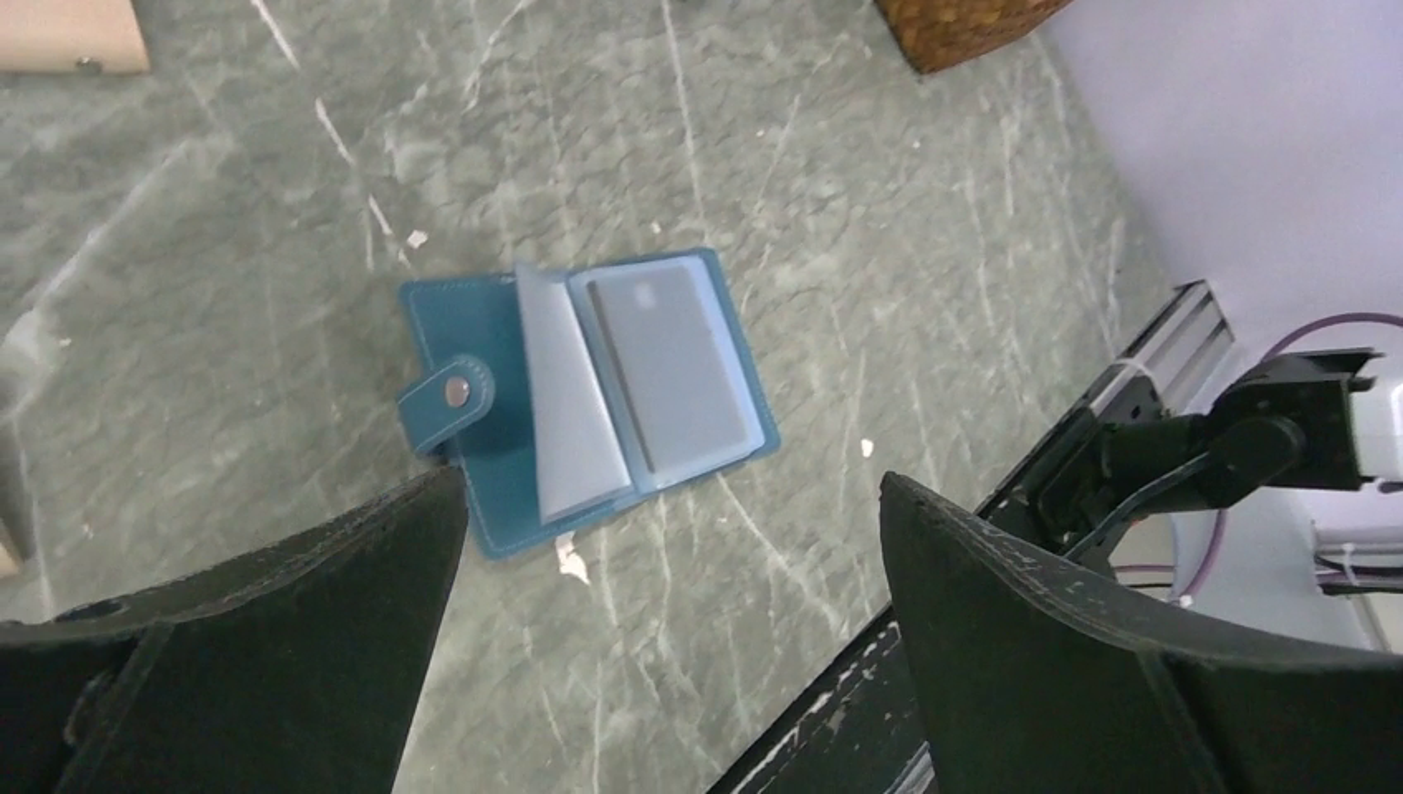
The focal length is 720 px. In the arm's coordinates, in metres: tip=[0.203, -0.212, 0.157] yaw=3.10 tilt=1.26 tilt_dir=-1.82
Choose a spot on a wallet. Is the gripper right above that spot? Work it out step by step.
Wallet: at (586, 396)
Going straight down, the gripper lands at: (495, 540)
Gap right in the picture ≈ 0.031 m
Gap up in the picture ≈ 0.059 m
Picture right, in the arm's axes = (cos(yaw), sin(yaw)) = (cos(3.10), sin(3.10)) = (-0.999, 0.042)
Picture up, in the arm's axes = (-sin(yaw), cos(yaw)) = (-0.042, -0.999)
Move = gap right × picture right + gap up × picture up = 0.031 × (-0.999, 0.042) + 0.059 × (-0.042, -0.999) = (-0.033, -0.058) m
New position = tip + move = (0.203, -0.212) + (-0.033, -0.058) = (0.170, -0.270) m
Length of the move = √((-0.033)² + (-0.058)²) = 0.067 m
Lined up (within 0.02 m)? 0.067 ≥ 0.02, so no
